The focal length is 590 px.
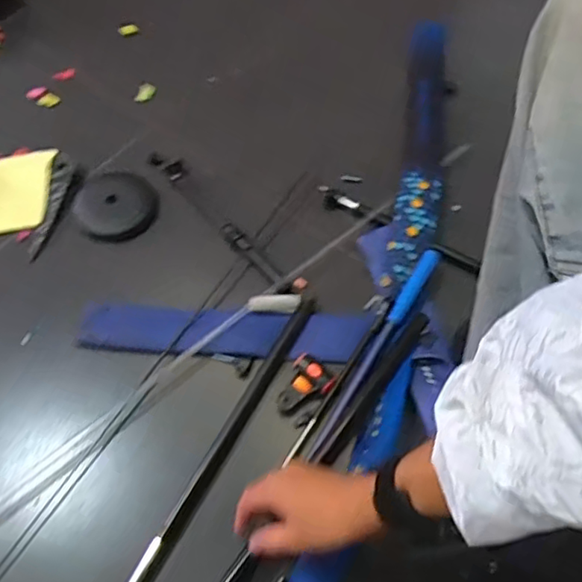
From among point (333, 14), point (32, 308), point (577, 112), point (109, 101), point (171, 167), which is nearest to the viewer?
point (577, 112)

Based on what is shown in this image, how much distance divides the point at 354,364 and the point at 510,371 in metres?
0.367

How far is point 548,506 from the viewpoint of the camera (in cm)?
30.3

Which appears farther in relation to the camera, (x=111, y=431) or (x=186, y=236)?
(x=186, y=236)

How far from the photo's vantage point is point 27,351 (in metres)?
0.725

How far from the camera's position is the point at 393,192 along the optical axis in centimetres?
83.4

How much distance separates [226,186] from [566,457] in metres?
0.626

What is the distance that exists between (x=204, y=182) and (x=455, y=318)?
390 mm

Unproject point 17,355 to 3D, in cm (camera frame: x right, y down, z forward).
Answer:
(-33.6, 7.9, 72.3)

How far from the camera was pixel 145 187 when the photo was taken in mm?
809

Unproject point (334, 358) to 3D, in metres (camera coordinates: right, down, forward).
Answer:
(0.052, 0.081, 0.701)

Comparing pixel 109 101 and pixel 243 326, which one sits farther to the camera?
pixel 109 101

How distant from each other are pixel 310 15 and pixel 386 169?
0.402 m

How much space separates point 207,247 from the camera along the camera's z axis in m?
0.799

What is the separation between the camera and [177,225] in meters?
0.801

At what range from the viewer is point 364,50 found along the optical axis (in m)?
1.075

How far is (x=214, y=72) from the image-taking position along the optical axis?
1.101 metres

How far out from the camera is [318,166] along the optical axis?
85.0 centimetres

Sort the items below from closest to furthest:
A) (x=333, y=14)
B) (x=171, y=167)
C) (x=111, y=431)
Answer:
(x=111, y=431) < (x=171, y=167) < (x=333, y=14)

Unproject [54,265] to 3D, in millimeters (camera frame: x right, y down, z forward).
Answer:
(-307, -33, 761)

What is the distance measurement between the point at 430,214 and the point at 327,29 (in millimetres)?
500

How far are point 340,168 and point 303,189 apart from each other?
65 millimetres

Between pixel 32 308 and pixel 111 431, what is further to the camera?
pixel 32 308
